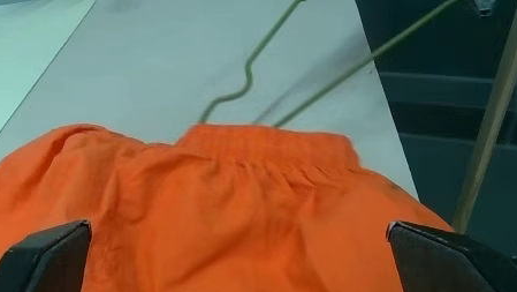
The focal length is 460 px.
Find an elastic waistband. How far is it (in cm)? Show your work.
Position in the image: (251, 143)
Endpoints: (182, 138), (353, 151)
Span in pixels = sqrt((353 - 182)^2 + (151 - 138)^2) = 171 px
True span: about 12.5 cm
Depth = focal length * true span / span in pixels = 460 * 12.5 / 171 = 33.6 cm
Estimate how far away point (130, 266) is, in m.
0.288
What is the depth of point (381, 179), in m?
0.276
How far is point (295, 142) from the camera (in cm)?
31.3
